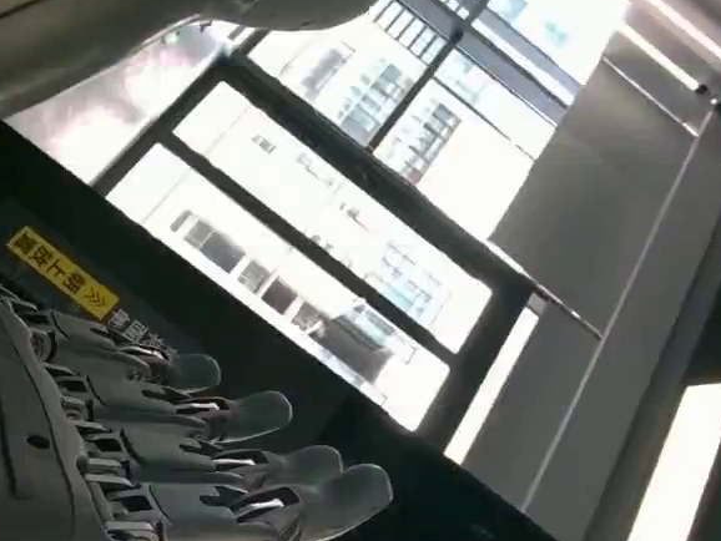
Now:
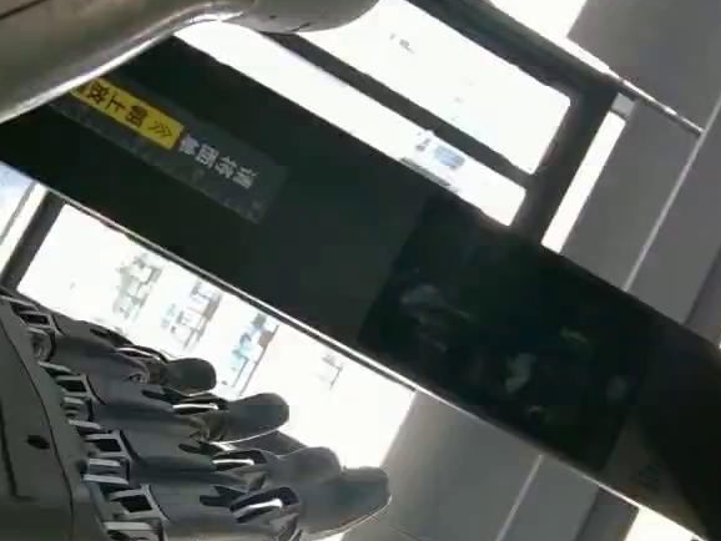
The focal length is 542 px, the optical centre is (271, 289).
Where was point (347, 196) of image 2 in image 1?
[264, 386]
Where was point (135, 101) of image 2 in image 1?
[74, 268]
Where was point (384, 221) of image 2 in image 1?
[298, 415]
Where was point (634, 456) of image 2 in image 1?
out of view
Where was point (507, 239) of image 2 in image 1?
[411, 447]
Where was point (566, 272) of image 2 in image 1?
[466, 486]
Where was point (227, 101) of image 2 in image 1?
[164, 281]
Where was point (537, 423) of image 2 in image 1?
out of view
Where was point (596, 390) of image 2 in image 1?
out of view
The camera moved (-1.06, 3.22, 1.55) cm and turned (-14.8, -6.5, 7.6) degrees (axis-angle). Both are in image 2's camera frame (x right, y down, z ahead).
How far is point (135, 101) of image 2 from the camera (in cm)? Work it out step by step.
Match in image 1: (74, 268)
Lens distortion: small
Corrected for the turn = (74, 268) rotated by (14.8, 6.5, -7.6) degrees = (125, 150)
Parallax in y = 150 - 101 = 49 px
Pixels from centre = 150 - 289 = -139 px
Depth = (focal length * move down - pixels from centre * move ahead) / parallax = (542 * 3.22 - (-139) * 1.55) / 49 = (1745.24 - (-215.45)) / 49 = 1960.69 / 49 = 40.0 cm
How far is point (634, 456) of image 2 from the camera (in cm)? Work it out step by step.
Match in image 1: out of view, so can't triangulate
Depth by eye ≈ 38.8 cm
